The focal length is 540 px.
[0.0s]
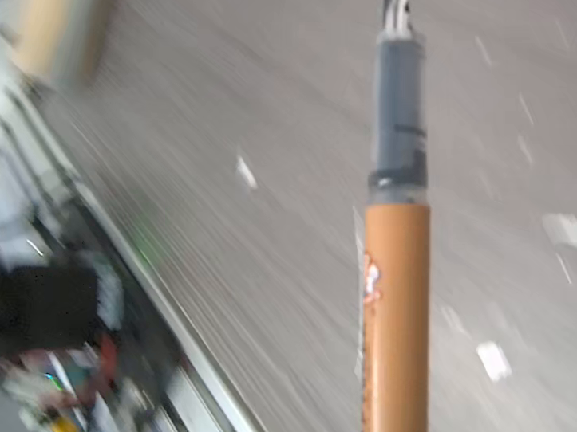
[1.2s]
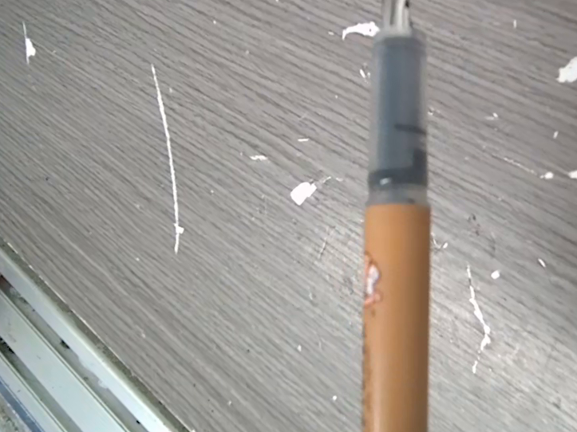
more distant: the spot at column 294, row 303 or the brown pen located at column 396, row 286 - the spot at column 294, row 303
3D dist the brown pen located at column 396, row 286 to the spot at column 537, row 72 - 9.8 centimetres
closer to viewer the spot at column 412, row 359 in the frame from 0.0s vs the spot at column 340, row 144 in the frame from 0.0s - the spot at column 412, row 359 in the frame from 0.0s
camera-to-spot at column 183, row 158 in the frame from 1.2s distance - 24.5 centimetres
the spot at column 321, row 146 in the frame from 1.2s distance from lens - 20.0 centimetres
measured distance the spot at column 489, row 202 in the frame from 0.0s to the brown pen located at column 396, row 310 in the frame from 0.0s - 15.9 centimetres
